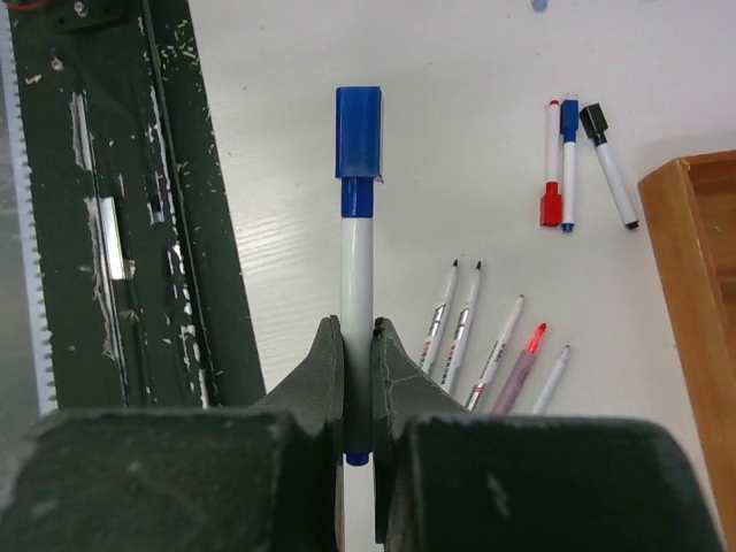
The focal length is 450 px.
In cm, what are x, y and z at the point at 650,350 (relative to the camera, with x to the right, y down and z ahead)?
(21.1, 5.4, 33.2)

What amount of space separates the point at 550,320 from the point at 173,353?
28.9 cm

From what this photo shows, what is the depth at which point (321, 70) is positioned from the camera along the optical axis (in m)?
0.38

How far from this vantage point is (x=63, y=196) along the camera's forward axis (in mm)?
365

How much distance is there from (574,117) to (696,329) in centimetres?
18.1

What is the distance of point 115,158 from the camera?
0.37 m

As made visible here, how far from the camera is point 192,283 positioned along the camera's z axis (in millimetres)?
356

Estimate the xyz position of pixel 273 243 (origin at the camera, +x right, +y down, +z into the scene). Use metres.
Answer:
(-0.075, -0.027, 0.357)

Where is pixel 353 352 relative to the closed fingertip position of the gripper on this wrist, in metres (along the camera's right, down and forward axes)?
(-0.002, 0.002, -0.038)

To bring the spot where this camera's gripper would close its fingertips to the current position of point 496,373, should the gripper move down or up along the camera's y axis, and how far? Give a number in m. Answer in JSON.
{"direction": "down", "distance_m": 0.054}

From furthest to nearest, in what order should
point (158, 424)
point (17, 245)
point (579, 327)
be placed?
point (17, 245), point (579, 327), point (158, 424)

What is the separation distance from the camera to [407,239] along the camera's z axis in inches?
13.89

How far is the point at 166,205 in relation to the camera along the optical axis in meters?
0.36

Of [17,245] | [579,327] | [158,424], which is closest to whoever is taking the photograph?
[158,424]

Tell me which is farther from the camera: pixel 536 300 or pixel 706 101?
pixel 706 101

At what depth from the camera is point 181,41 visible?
0.40 meters

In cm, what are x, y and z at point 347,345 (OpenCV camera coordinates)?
(-0.5, 1.8, 12.0)

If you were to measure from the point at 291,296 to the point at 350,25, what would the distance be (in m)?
0.24

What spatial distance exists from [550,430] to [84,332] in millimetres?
389

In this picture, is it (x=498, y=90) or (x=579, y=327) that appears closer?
(x=579, y=327)

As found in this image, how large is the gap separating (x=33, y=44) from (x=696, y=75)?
563mm

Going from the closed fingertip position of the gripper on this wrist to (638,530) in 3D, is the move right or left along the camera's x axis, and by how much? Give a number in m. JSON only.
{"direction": "right", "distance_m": 0.020}

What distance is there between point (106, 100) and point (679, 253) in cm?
46.8

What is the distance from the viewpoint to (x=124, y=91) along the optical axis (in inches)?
15.00

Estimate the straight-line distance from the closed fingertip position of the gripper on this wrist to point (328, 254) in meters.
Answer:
0.21

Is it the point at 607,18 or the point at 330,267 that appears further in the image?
the point at 607,18

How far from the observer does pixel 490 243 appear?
0.35 metres
